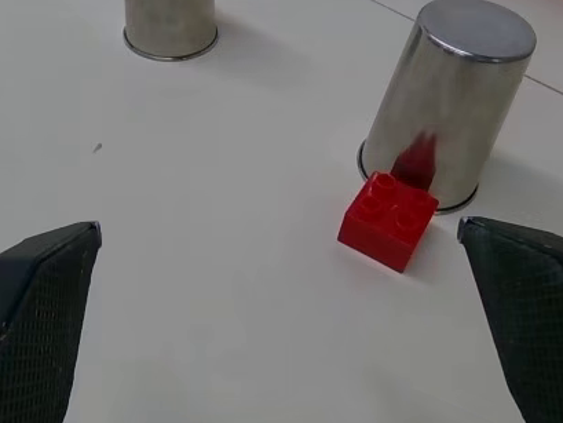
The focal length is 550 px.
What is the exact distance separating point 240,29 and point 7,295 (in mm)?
319

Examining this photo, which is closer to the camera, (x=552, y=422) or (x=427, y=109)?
(x=552, y=422)

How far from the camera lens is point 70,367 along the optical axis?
8.4 cm

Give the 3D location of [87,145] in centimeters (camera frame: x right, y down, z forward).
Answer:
(-10.1, -3.4, 27.4)

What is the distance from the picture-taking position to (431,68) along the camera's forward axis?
0.22 m

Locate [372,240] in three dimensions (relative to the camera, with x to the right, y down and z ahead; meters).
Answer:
(0.038, 0.012, 0.238)

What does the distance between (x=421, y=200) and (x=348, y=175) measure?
51mm

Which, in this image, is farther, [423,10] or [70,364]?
[423,10]

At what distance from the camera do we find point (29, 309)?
6.8cm

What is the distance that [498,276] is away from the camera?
9.6 centimetres

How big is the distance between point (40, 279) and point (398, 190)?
19.0 cm

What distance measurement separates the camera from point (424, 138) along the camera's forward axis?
24.1 cm

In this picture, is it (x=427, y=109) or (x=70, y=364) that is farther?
(x=427, y=109)

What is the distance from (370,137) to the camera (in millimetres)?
266

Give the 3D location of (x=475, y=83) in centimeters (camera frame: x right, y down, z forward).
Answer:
(7.6, -5.1, 21.9)

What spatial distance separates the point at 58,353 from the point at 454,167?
0.20m

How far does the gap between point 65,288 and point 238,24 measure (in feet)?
1.02

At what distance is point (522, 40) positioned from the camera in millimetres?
219

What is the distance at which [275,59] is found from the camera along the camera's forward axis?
0.34 metres

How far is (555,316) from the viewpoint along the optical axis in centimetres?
8.0
